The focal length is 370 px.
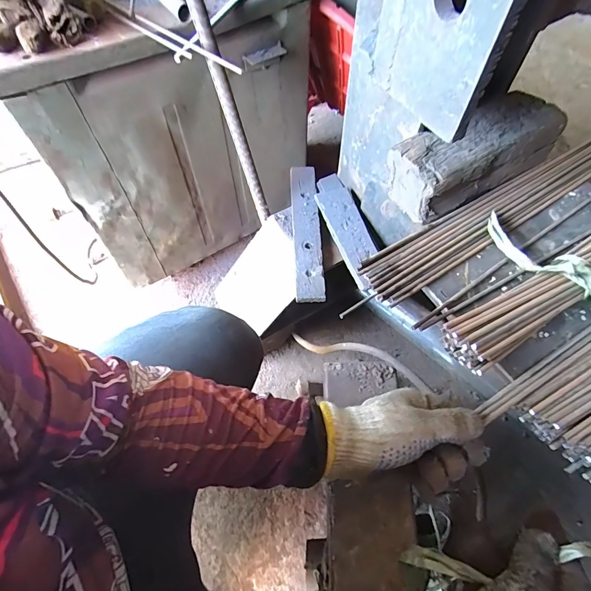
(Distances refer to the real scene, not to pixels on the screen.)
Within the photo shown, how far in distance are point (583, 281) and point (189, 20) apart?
59.9 cm

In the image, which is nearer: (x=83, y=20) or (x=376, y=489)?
(x=376, y=489)

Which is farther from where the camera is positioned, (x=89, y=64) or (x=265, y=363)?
(x=265, y=363)

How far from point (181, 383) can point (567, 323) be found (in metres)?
0.417

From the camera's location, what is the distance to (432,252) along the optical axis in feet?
1.439

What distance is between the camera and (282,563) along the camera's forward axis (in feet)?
2.078

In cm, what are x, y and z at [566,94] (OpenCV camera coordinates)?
(92.3, -68.3, 124.7)

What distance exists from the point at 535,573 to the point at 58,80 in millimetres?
709

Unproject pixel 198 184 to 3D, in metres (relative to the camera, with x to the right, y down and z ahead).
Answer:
(-0.194, -0.222, 0.734)

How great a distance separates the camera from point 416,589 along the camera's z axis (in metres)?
0.379

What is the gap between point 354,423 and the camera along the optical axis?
325mm

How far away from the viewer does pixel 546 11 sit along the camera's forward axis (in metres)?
0.424

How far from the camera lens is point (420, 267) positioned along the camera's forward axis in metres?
0.426

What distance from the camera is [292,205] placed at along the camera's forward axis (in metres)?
0.683

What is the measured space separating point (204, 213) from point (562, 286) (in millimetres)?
638

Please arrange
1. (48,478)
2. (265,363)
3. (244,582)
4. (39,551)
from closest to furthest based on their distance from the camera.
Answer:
1. (39,551)
2. (48,478)
3. (244,582)
4. (265,363)

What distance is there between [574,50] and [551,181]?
1348 millimetres

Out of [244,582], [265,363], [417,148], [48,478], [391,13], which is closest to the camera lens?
[48,478]

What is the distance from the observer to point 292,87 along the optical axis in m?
0.700

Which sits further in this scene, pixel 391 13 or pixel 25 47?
pixel 25 47

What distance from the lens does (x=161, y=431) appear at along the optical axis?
11.91 inches

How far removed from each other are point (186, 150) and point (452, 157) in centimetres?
45.2

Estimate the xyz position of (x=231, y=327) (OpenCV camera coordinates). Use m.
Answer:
(-0.084, 0.042, 0.478)
